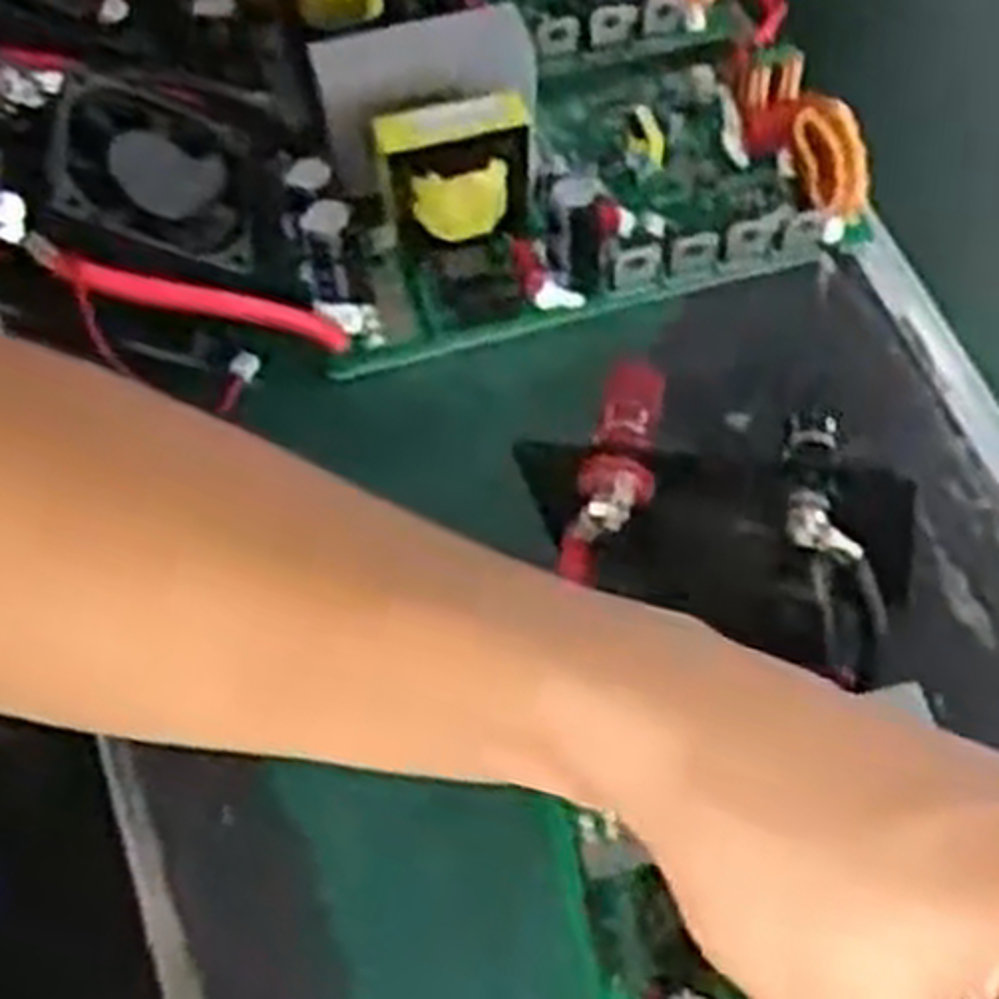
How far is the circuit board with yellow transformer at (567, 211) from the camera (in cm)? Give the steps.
Edges: (331, 308), (871, 181)
Real span ≈ 18.8 cm
Span in the image = √((871 - 331)² + (308 - 181)²) = 555 px
Focal length ≈ 1600 px
Distance = focal length × real span / span in the image = 1600 × 18.8 / 555 = 54.2 cm
